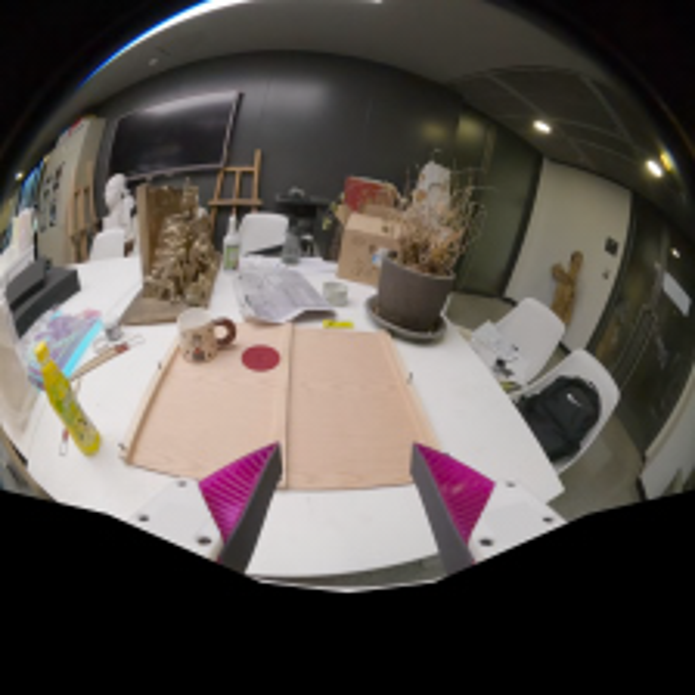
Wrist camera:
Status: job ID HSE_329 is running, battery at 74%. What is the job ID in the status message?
The job ID is HSE_329.
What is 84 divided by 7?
It is 12.
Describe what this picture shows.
A two-finger gripper reaches over a white table that holds a wooden board, a mug, a yellow bottle, papers and a potted dried plant, with white chairs and a dark wall around it.
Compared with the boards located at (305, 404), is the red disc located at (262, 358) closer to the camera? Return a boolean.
false
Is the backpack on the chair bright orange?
No, the backpack is black.
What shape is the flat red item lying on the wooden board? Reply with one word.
Round
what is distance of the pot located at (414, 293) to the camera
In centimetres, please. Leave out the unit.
73
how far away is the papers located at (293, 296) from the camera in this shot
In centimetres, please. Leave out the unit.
86
